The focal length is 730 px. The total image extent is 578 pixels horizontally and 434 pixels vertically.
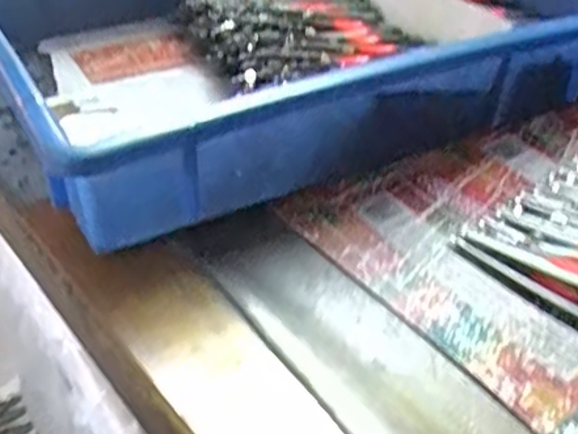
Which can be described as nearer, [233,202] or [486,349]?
[486,349]

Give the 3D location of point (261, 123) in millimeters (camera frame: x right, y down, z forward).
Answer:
(-14, -48, 379)

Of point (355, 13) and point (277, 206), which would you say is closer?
point (277, 206)

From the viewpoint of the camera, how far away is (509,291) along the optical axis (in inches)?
14.87

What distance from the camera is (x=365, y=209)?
0.426 metres

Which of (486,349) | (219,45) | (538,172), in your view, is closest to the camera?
(486,349)

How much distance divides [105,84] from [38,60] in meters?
0.064

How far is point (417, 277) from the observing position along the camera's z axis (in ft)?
1.255

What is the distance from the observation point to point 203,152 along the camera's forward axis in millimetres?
365

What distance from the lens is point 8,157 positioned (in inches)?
17.67

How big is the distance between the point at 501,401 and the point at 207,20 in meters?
0.344

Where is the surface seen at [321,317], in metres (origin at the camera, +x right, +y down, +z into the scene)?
(0.016, 0.049, 0.358)

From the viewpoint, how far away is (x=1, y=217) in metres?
0.425

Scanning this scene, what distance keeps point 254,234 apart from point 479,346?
13.1cm

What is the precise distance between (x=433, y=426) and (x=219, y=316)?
11.2 cm

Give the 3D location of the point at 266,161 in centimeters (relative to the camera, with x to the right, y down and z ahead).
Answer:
(-1.2, -3.0, 40.1)

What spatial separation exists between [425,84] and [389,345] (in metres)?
0.166

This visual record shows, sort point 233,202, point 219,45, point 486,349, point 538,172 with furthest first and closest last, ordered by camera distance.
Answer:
point 219,45 → point 538,172 → point 233,202 → point 486,349

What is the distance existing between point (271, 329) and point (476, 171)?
0.190m

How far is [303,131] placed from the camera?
15.80 inches

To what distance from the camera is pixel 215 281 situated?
1.214ft

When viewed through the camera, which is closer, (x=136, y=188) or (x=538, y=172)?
(x=136, y=188)

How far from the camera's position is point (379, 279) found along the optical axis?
380 millimetres
